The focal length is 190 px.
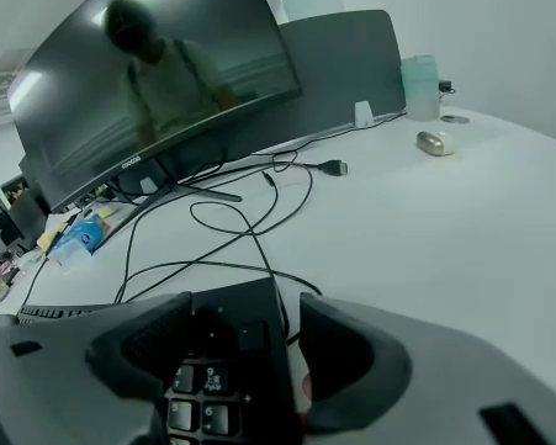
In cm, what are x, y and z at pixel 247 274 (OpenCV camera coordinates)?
(-2.6, 4.6, 16.1)

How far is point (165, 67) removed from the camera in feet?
0.616

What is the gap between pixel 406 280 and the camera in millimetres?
118

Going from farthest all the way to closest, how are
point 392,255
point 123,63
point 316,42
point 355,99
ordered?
1. point 355,99
2. point 316,42
3. point 123,63
4. point 392,255

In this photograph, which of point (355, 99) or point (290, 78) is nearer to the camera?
point (290, 78)

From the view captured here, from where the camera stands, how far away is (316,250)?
6.36 inches

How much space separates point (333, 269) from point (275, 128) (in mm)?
328

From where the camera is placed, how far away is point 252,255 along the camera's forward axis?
0.175 m

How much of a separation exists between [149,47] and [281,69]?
0.685ft

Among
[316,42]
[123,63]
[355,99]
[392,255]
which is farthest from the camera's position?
[355,99]

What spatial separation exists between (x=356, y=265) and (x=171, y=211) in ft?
0.987

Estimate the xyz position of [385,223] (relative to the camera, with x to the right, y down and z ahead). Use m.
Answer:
(0.097, 0.002, 0.162)

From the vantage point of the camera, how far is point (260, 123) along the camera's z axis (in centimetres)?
35.6

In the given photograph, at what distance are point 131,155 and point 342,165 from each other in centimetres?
33.2

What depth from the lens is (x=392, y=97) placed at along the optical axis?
347mm

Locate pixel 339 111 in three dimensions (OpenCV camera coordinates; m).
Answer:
(0.141, -0.235, 0.360)

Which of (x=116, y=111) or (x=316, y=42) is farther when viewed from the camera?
(x=316, y=42)

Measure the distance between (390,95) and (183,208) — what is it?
0.502 m

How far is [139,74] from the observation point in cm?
18.2

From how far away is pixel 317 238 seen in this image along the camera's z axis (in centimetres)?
17.1

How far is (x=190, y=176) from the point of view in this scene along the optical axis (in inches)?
15.66

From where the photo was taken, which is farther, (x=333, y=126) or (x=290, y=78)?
(x=333, y=126)

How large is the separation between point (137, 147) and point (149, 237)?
15.4cm
